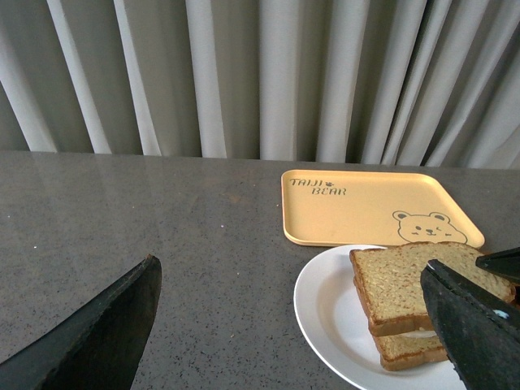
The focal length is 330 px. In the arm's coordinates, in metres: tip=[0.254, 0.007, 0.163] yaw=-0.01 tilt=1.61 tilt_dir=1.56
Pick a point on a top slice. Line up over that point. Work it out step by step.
Top slice: pixel (403, 275)
Spot straight below the gripper: below the image
Error right in the image ≈ 0.150 m
Error up in the image ≈ 0.188 m
Image right, in the arm's axes = (cos(yaw), sin(yaw)) = (cos(-0.01), sin(-0.01)) = (1.000, -0.010)
Image up, in the arm's axes = (-sin(yaw), cos(yaw)) = (0.010, 1.000)
Move = error right · image right + error up · image up = 0.150 · (1.000, -0.010) + 0.188 · (0.010, 1.000) = (0.152, 0.186) m
New position = tip + move = (0.254, 0.007) + (0.152, 0.186) = (0.406, 0.193) m
Distance to move = √(0.152² + 0.186²) = 0.240 m
Lined up to begin with (within 0.02 m)? 0.240 ≥ 0.02, so no
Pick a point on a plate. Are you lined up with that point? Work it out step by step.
Plate: pixel (325, 313)
Spot straight below the gripper: below the image
Error right in the image ≈ 0.073 m
Error up in the image ≈ 0.187 m
Image right, in the arm's axes = (cos(yaw), sin(yaw)) = (cos(-0.01), sin(-0.01)) = (1.000, -0.010)
Image up, in the arm's axes = (-sin(yaw), cos(yaw)) = (0.010, 1.000)
Move = error right · image right + error up · image up = 0.073 · (1.000, -0.010) + 0.187 · (0.010, 1.000) = (0.075, 0.186) m
New position = tip + move = (0.254, 0.007) + (0.075, 0.186) = (0.329, 0.193) m
Distance to move = √(0.075² + 0.186²) = 0.201 m
Lined up (within 0.02 m)? 0.201 ≥ 0.02, so no
